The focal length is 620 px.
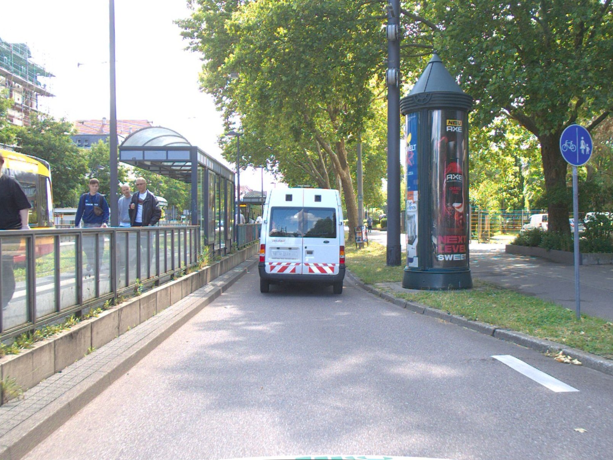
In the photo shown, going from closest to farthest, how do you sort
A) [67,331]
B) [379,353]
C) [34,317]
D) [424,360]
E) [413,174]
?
1. [34,317]
2. [67,331]
3. [424,360]
4. [379,353]
5. [413,174]

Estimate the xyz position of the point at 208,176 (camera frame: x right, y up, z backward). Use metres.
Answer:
(-2.54, 1.31, -16.02)

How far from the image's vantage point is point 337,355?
736cm

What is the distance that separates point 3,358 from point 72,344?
3.68 feet

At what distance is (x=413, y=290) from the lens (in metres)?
14.1

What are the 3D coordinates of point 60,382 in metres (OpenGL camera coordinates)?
(-2.16, -1.27, -5.45)

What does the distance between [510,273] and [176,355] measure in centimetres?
1212

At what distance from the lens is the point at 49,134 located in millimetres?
58166

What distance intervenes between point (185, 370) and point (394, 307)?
609 cm

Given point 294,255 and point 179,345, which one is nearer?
point 179,345

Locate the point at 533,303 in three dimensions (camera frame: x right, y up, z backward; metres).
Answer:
(4.11, -1.27, -11.15)

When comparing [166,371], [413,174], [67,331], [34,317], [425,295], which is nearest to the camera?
[34,317]

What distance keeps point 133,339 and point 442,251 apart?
845 cm

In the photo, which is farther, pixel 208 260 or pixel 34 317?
pixel 208 260

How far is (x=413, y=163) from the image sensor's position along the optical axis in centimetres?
1453

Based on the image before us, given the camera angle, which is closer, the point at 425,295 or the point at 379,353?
the point at 379,353

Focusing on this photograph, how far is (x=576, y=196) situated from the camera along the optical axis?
19788 millimetres

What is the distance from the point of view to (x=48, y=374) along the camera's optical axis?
539 centimetres

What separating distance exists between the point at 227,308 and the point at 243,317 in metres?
1.15

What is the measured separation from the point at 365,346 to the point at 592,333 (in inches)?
122

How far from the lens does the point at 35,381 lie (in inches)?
205

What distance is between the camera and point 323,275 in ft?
43.1

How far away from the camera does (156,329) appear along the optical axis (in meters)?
8.41
